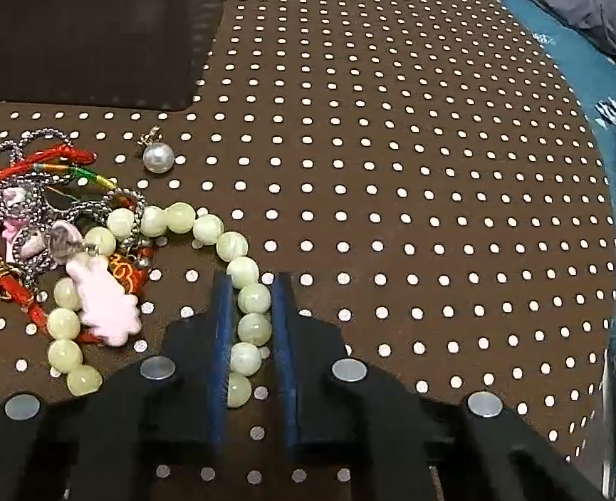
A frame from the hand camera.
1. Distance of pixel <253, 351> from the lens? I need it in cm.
Relative to the camera, pixel <253, 351> sits at a depth of 11.8 centimeters.
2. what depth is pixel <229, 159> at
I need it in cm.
In this image, the depth of pixel <229, 159> is roughly 15.9 centimeters.
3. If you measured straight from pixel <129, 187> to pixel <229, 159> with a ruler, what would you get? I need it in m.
The distance from pixel <129, 187> to pixel <229, 159> is 0.039 meters.
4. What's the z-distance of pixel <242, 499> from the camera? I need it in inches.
Looking through the camera, pixel <242, 499> is about 4.0 inches away.
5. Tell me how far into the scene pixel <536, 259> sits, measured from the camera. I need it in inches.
The distance between the lens and pixel <536, 259> is 6.1 inches.
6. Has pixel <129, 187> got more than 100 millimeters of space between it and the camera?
yes
